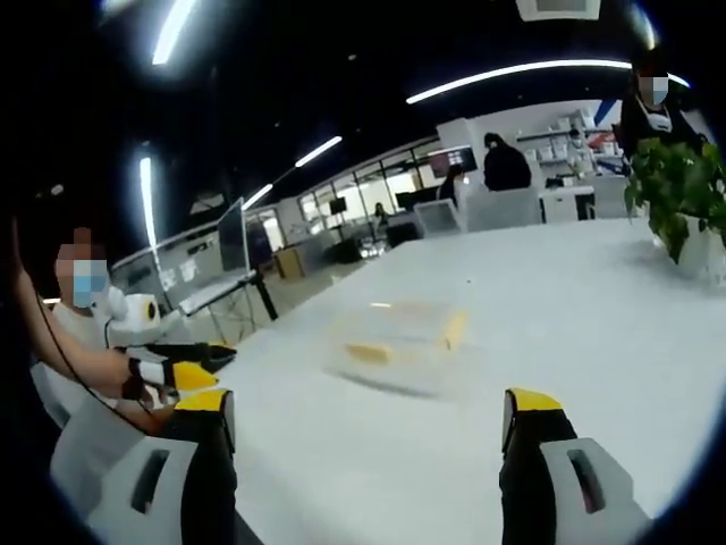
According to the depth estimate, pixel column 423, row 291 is fifty-seven centimetres from the camera.
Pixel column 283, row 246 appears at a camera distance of five hundred thirty-two centimetres.
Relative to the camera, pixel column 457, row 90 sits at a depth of three hundred seventy-eight centimetres.
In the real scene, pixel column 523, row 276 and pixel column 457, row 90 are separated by five hundred fifty-seven centimetres, point to point.
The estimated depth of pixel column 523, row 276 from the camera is forty-six centimetres.
